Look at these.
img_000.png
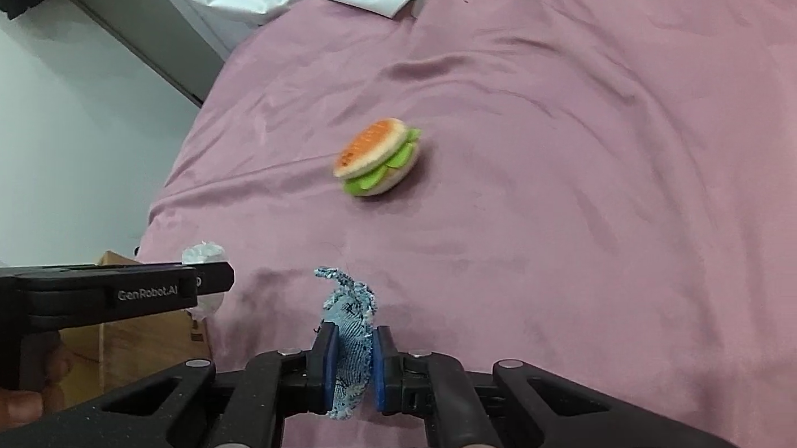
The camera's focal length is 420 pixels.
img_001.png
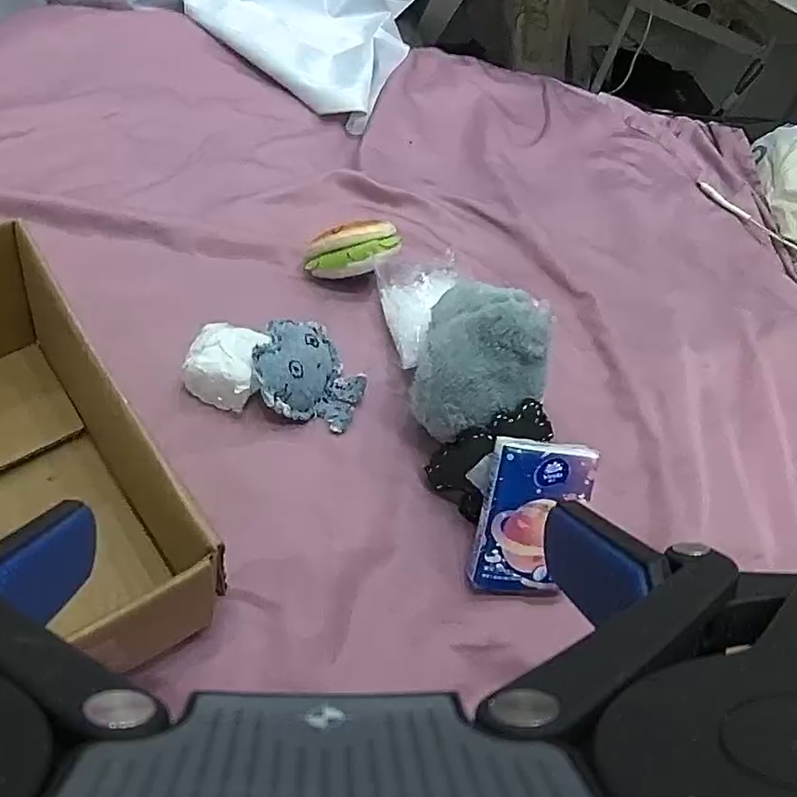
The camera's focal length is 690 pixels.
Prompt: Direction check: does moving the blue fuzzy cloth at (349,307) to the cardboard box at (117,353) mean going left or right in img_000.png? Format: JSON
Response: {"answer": "left"}

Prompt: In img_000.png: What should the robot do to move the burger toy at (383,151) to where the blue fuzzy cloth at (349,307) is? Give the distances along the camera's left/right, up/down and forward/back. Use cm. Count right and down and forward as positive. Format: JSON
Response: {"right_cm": -1.8, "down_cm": 7.0, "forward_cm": -9.0}

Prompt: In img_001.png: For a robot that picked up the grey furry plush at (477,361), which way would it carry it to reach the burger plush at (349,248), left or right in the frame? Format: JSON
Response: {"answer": "left"}

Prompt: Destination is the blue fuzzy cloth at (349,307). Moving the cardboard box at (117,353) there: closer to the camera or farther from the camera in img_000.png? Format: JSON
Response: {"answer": "closer"}

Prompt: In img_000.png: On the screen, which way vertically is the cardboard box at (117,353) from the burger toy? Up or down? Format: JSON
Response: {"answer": "down"}

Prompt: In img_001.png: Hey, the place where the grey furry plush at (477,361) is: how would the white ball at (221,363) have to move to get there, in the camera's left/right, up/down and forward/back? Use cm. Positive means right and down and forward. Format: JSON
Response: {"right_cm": 12.7, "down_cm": -0.2, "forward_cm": -3.6}

